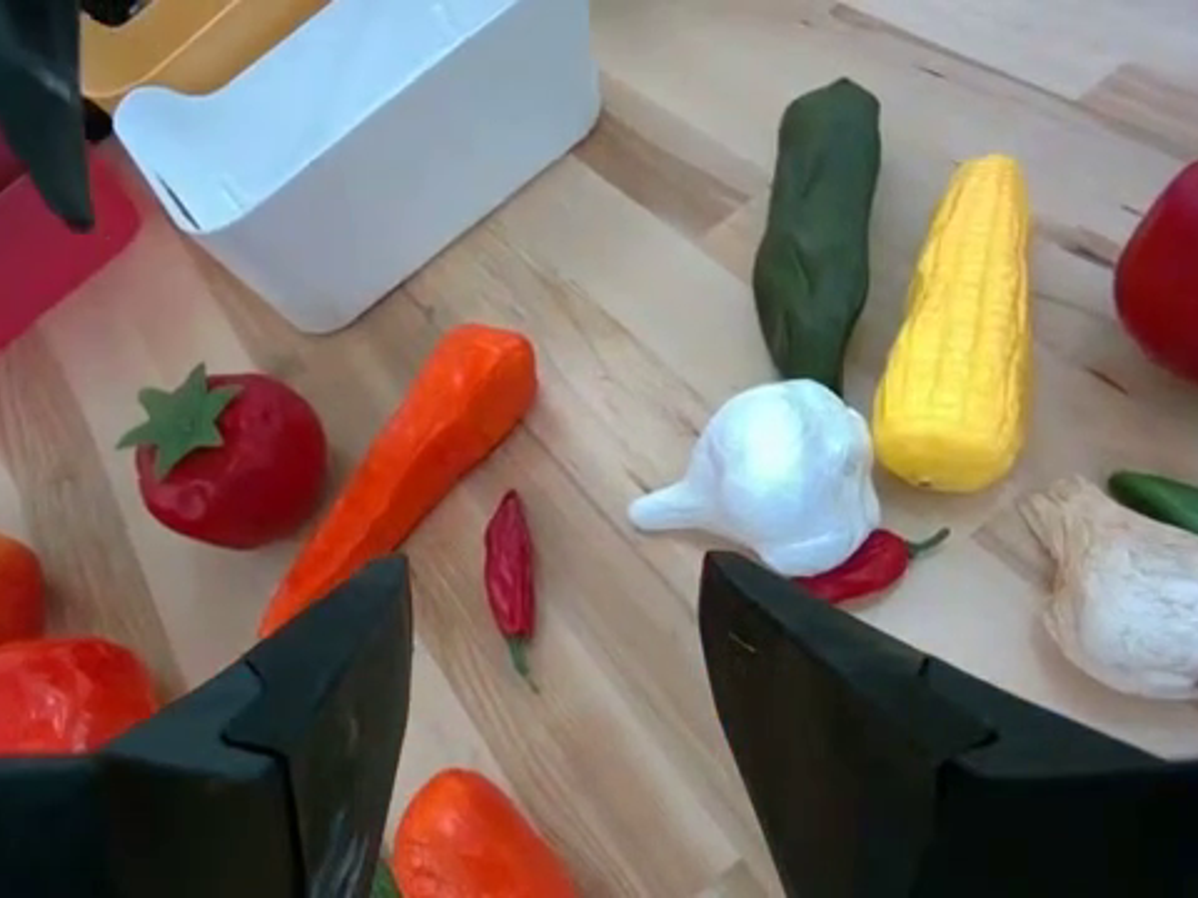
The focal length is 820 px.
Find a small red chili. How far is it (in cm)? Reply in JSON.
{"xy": [864, 574], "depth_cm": 23.0}
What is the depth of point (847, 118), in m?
0.289
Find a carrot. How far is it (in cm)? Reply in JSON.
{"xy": [472, 395], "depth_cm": 29.1}
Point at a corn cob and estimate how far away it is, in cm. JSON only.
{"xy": [954, 385], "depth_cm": 22.6}
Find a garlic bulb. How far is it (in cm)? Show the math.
Location: (1159, 594)
Opposite edges: (1101, 682), (1172, 528)
Size in the image = √((1172 - 1101)² + (682 - 528)²) = 170 px
True size ≈ 4.1 cm
Distance from the camera = focal length · true size / size in the image = 820 · 4.1 / 170 = 19.8 cm
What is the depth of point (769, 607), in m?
0.087
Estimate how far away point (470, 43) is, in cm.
30.7
